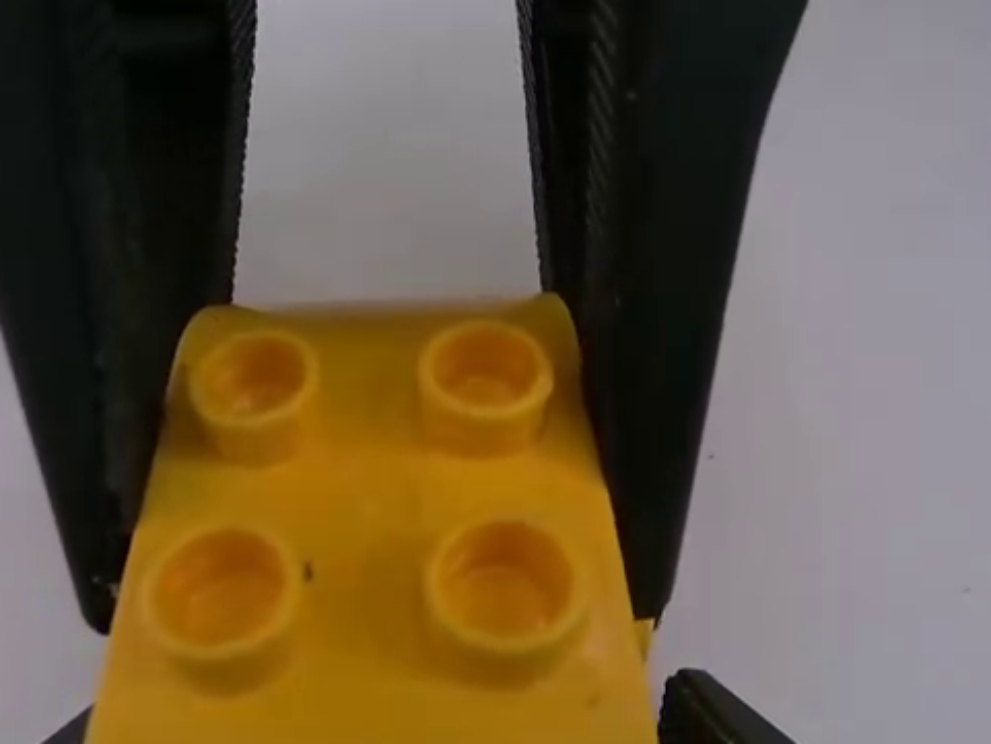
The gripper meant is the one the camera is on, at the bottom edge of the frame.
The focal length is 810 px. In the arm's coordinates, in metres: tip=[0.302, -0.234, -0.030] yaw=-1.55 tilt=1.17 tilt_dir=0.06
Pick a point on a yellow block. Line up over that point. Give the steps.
Yellow block: pixel (373, 701)
Where the gripper would land: (415, 722)
Offset right in the picture ≈ 0.003 m
Offset up in the picture ≈ -0.016 m, after correcting for the viewing angle (in raw pixels, the point is above the landing spot)
Picture right, in the arm's axes = (cos(yaw), sin(yaw)) = (cos(-1.55), sin(-1.55)) = (0.021, -1.000)
Picture up, in the arm's axes = (-sin(yaw), cos(yaw)) = (1.000, 0.021)
Move = offset right · picture right + offset up · picture up = 0.003 · (0.021, -1.000) + (-0.016) · (1.000, 0.021) = (-0.016, -0.003) m
Goal = tip + move = (0.302, -0.234) + (-0.016, -0.003) = (0.286, -0.237) m
Distance to move = √((-0.016)² + (-0.003)²) = 0.016 m
Already lined up (within 0.02 m)? 0.016 < 0.02, so yes
